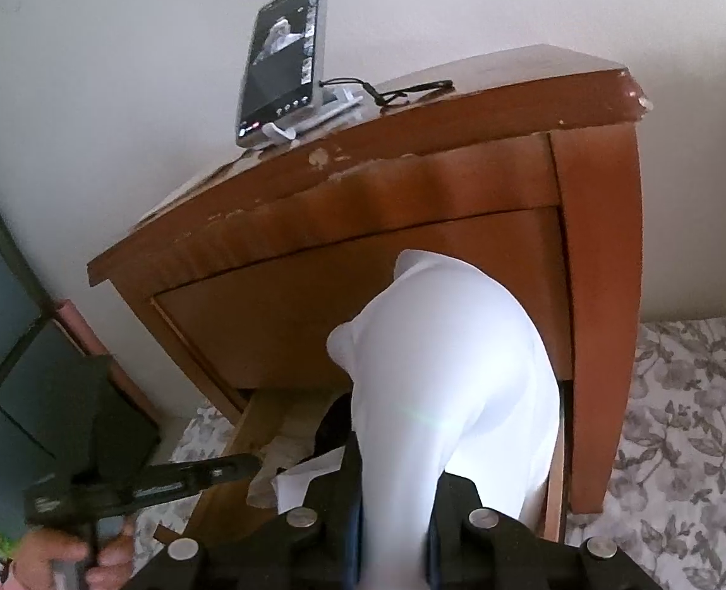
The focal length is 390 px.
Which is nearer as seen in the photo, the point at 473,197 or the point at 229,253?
the point at 473,197

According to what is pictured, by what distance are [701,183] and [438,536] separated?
633mm

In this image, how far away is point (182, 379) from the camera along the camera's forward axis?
4.454 ft

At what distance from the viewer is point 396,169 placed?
201 millimetres

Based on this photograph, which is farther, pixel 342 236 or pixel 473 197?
pixel 342 236

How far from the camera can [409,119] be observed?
6.41 inches

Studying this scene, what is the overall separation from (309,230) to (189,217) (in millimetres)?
83

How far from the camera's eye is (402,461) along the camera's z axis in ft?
0.285

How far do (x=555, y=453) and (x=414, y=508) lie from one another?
234mm

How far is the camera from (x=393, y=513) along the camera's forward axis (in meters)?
0.081

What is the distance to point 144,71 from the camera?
57.6 centimetres

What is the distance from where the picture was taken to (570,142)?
0.517 feet

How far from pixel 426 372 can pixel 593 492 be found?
399mm

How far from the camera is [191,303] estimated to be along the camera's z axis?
0.353 metres

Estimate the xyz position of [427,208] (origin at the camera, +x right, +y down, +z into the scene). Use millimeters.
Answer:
(36, -49, 215)

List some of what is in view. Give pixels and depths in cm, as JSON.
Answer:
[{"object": "brown dresser", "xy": [380, 249], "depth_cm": 24.6}, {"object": "large white cloth", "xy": [443, 375], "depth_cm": 9.8}, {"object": "stand", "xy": [278, 135], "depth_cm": 24.4}]

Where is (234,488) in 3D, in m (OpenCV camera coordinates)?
(-0.154, 0.221, 0.395)

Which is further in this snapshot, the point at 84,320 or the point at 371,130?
the point at 84,320
